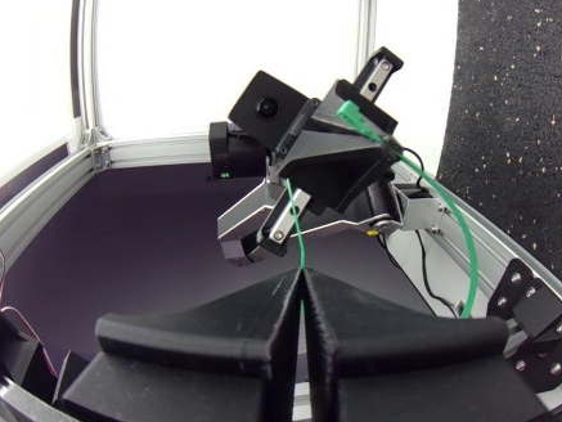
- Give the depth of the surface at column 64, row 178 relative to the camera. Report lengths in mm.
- 539 mm
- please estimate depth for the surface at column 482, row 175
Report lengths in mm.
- 339 mm
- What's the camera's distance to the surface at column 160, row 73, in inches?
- 26.1 in
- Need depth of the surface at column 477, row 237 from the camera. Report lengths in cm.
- 33.5 cm
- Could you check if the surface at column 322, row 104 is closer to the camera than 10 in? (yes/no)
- Yes
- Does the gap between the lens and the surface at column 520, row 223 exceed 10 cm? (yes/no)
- Yes
